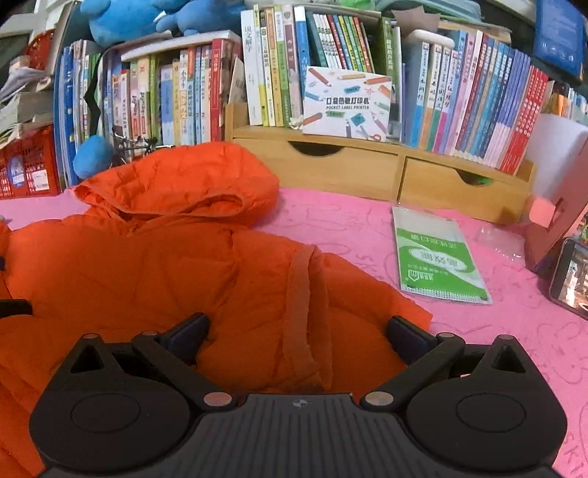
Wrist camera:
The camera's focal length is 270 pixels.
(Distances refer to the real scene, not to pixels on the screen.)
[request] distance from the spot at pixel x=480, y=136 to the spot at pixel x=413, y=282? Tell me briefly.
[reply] The distance is about 31.0 cm.
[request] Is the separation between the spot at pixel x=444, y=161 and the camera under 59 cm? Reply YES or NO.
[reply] YES
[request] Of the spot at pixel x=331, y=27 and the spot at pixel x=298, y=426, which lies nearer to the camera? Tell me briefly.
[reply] The spot at pixel x=298, y=426 is closer.
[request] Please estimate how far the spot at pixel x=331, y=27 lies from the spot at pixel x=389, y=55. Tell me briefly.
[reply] 9.8 cm
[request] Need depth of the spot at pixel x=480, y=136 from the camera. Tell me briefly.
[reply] The camera is 34.6 cm from the spot at pixel x=480, y=136.
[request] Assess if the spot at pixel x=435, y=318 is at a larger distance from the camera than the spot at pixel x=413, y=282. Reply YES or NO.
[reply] NO
